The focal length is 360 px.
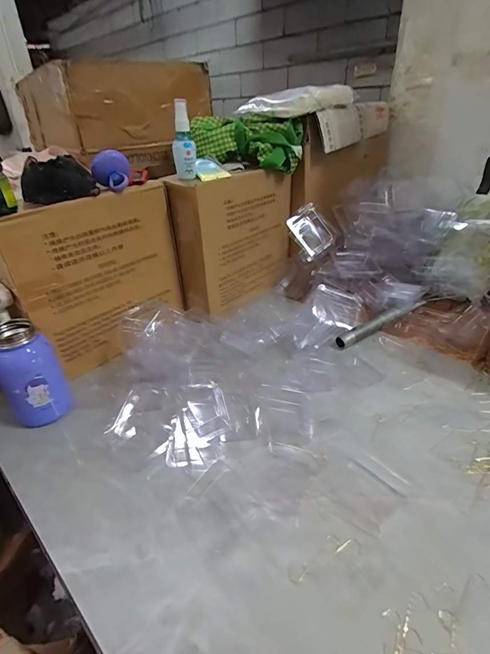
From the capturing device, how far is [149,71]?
73.0 cm

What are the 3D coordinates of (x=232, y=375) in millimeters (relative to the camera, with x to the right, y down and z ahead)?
(-19, 76, 572)

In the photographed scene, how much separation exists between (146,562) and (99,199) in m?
0.492

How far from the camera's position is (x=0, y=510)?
2.712ft

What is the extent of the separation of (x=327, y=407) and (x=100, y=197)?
0.470 m

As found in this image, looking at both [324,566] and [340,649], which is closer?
[340,649]

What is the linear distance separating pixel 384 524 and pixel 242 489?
155 mm

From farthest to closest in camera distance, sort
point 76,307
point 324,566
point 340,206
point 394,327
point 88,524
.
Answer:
point 340,206
point 394,327
point 76,307
point 88,524
point 324,566

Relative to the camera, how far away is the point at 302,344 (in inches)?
24.85

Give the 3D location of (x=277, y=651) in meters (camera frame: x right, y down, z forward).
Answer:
(0.026, 0.259, 0.289)

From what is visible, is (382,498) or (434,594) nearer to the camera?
(434,594)

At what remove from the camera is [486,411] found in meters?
0.507

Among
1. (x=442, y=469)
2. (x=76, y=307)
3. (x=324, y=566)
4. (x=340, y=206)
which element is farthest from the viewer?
(x=340, y=206)

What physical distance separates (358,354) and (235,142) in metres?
0.483

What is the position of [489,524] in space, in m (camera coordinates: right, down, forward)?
(0.253, 0.204, 0.373)

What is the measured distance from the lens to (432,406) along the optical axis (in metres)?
0.524

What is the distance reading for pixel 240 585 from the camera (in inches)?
13.05

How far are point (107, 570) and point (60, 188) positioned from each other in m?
0.491

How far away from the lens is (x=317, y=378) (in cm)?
57.8

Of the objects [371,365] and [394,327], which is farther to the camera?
[394,327]

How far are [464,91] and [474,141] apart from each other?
0.114 meters

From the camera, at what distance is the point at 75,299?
58.1 cm

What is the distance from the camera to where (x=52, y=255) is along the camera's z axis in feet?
1.735
